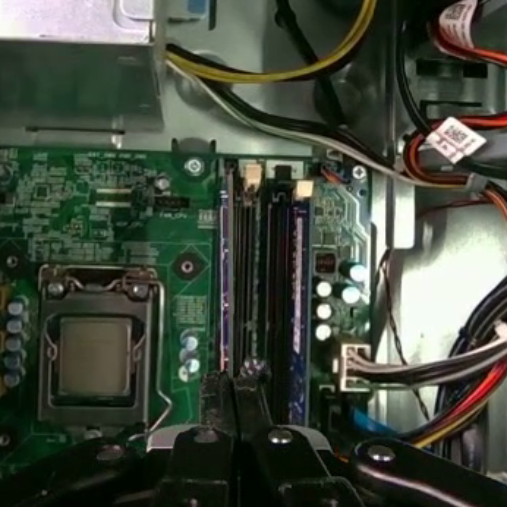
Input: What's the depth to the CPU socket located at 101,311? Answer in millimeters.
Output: 244
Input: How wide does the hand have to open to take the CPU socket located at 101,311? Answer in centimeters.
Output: 5.0
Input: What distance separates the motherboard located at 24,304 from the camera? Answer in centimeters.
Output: 24.3
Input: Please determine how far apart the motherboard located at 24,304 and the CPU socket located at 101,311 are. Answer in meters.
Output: 0.033
